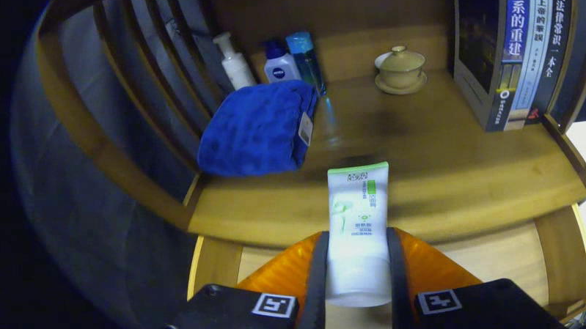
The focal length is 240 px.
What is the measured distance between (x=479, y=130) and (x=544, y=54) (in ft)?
0.52

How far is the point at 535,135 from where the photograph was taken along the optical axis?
0.668 feet

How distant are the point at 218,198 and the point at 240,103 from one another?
0.578ft

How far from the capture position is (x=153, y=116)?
0.28 metres

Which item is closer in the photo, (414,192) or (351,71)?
(414,192)

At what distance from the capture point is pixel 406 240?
4.64 inches

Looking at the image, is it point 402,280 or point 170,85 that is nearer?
point 402,280

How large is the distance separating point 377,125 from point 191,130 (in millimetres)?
290

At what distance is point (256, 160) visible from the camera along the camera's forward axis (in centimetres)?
31.4

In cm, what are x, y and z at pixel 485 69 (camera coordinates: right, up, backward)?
(23.5, 13.6, -20.7)

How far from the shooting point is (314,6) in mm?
326

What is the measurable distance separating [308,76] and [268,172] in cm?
20.4

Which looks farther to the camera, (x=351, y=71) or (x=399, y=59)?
(x=351, y=71)

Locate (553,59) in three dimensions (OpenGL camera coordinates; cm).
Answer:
(29.1, 13.5, -12.3)

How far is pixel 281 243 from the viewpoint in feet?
0.88

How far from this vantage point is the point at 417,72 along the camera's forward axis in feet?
1.03

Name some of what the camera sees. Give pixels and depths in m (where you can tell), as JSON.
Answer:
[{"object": "open drawer", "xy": [505, 261], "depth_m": 0.223}, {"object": "white tube", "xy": [359, 229]}, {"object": "countertop", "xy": [460, 174], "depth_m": 0.231}, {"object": "folded blue towel", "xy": [259, 130], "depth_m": 0.326}, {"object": "lidded cup", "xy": [400, 69], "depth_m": 0.310}]

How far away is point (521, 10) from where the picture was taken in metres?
0.10
